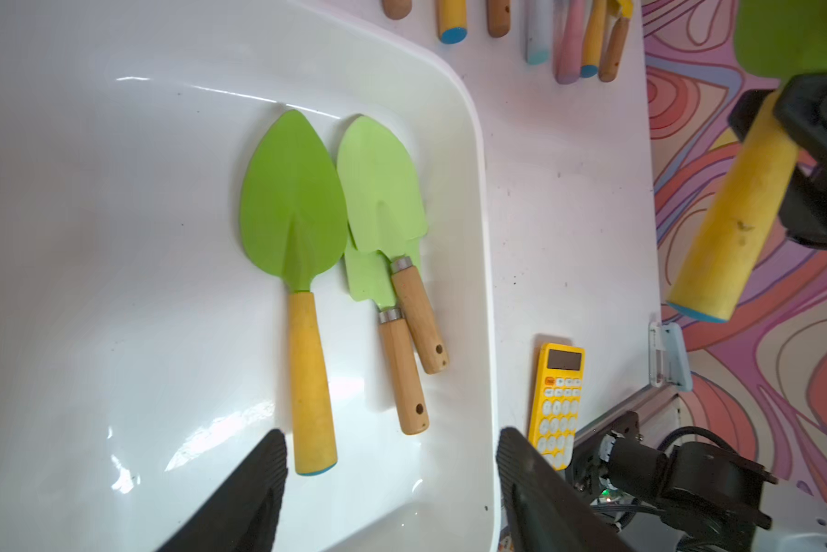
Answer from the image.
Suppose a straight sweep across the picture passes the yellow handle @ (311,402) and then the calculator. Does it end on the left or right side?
right

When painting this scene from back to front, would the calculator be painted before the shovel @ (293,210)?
yes

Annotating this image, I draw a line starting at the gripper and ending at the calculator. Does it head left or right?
right

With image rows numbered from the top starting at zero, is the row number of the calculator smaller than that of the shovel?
no

